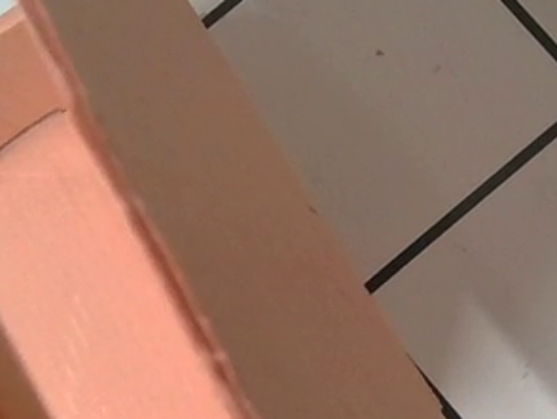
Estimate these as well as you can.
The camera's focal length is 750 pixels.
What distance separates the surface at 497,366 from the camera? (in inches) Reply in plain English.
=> It's roughly 8.6 inches from the lens.
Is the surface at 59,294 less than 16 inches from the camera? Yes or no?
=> Yes.
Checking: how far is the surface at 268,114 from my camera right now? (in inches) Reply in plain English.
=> 9.6 inches or so.
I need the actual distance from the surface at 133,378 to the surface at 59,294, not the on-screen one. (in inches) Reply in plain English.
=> Somewhere around 1.4 inches.
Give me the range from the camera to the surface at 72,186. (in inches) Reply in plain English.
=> It's roughly 9.8 inches from the lens.
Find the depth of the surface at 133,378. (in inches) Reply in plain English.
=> 9.3 inches.
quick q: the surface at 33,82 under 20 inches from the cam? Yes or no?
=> Yes.
